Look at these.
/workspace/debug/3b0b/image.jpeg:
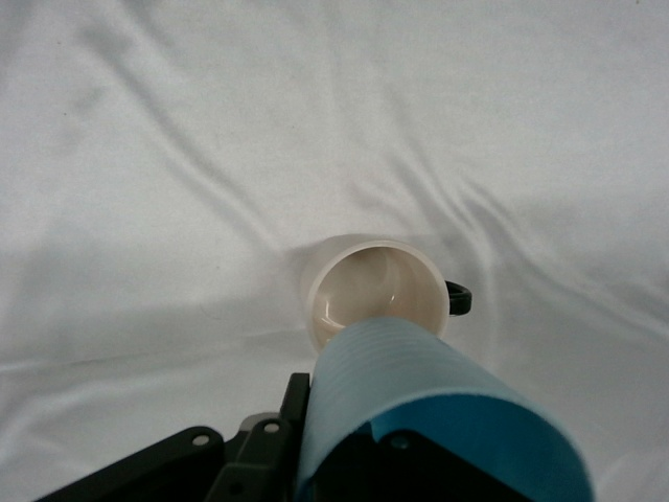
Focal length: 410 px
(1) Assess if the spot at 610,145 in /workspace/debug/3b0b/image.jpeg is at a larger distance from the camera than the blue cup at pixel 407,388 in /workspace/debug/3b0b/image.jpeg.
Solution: Yes.
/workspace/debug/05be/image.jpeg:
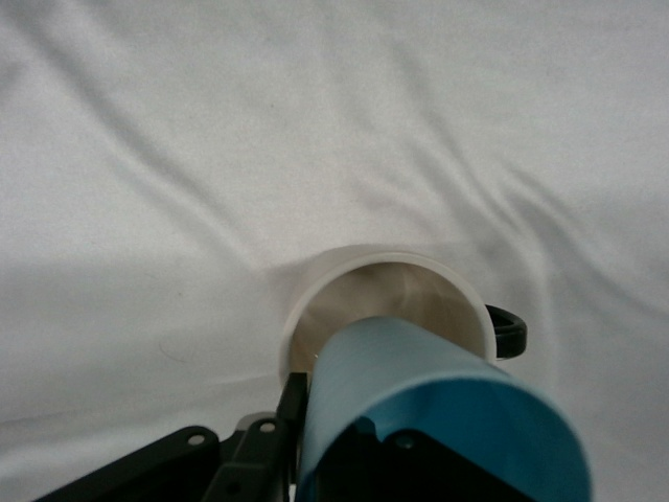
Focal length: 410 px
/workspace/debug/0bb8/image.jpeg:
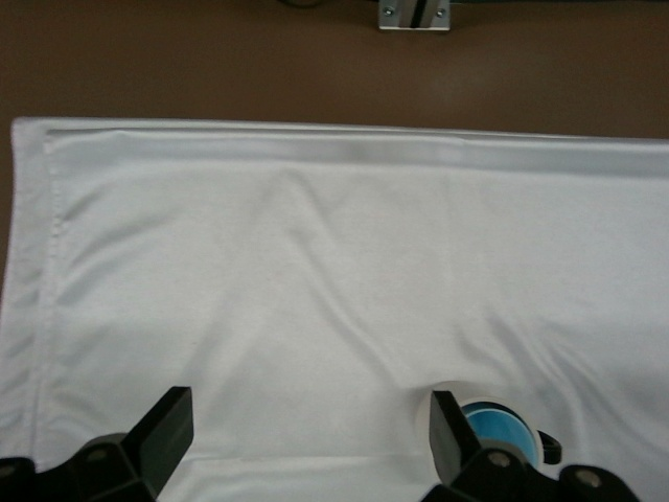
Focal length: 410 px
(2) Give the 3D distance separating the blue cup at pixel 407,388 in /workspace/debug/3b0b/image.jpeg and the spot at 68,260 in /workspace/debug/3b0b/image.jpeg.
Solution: roughly 29.9 cm
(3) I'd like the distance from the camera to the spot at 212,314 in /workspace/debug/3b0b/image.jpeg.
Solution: Estimated at 32.6 cm.
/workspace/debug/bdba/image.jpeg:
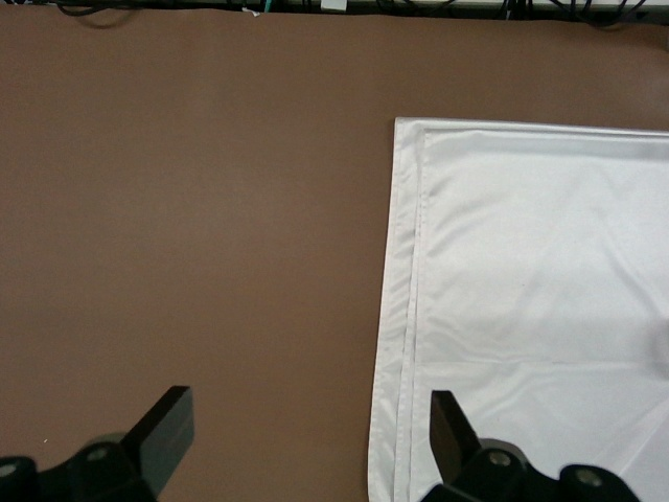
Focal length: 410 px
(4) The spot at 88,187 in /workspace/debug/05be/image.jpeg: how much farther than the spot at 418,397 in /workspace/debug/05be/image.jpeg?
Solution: The gap is 5.3 cm.
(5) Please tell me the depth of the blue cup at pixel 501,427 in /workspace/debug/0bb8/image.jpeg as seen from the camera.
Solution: Maybe 33.4 cm.
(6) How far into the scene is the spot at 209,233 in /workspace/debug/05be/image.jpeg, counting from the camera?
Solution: Its depth is about 24.2 cm.
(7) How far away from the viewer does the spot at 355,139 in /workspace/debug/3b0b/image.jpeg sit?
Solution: Somewhere near 32.6 cm.
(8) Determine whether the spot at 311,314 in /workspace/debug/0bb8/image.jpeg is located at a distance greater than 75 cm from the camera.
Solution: No.
